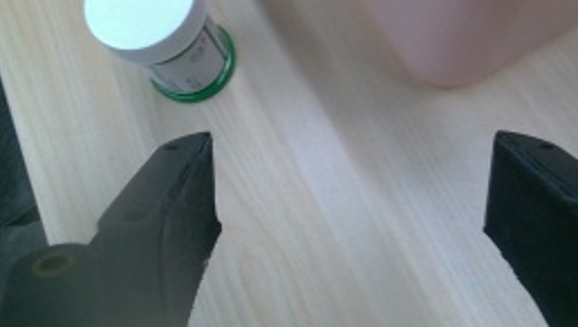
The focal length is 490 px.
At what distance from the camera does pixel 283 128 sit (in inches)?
8.00

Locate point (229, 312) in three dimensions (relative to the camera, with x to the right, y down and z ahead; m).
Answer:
(-0.022, 0.057, 0.190)

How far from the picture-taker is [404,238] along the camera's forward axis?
0.18m

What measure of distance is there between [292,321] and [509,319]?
7.8 cm

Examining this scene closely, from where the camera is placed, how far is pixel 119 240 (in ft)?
0.23

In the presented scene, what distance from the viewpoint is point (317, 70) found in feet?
0.68

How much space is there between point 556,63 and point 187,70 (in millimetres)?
147

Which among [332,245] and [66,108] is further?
[66,108]

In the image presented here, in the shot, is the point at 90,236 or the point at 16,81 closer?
the point at 90,236

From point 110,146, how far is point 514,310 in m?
0.17

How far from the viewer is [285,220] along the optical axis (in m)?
0.19

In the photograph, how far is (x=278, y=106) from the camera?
0.21 m

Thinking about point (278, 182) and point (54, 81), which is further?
point (54, 81)

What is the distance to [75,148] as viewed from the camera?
21.7 cm

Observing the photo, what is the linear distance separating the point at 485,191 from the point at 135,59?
0.450 feet

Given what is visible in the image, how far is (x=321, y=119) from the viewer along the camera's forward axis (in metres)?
0.20

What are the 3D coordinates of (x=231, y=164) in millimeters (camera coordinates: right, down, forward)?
(-23, 0, 203)

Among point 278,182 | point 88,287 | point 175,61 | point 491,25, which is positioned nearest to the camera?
point 88,287

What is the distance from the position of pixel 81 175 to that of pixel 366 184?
12.1 cm

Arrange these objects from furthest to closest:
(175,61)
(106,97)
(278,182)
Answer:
1. (106,97)
2. (278,182)
3. (175,61)

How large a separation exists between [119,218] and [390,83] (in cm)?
14.9

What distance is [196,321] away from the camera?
19.1 centimetres

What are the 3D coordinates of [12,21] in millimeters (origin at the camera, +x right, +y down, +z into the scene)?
(-135, -70, 239)
